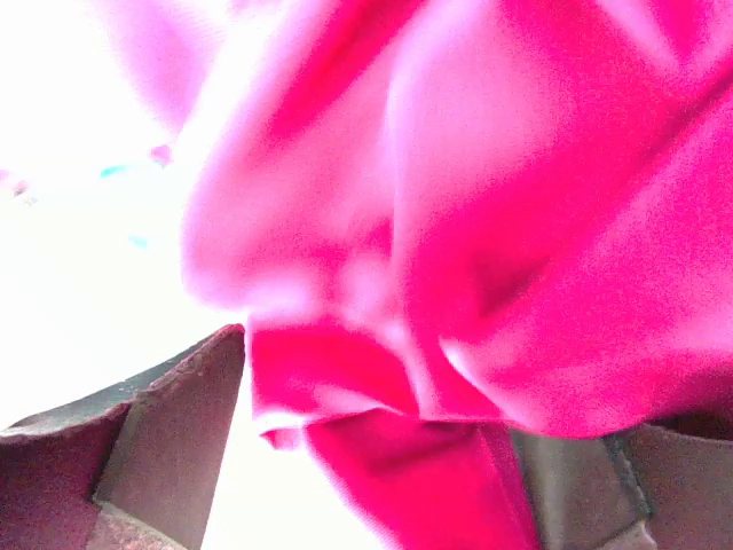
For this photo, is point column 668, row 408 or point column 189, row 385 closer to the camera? Point column 668, row 408
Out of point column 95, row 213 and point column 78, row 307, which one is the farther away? Point column 78, row 307
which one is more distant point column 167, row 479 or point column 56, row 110 Point column 56, row 110
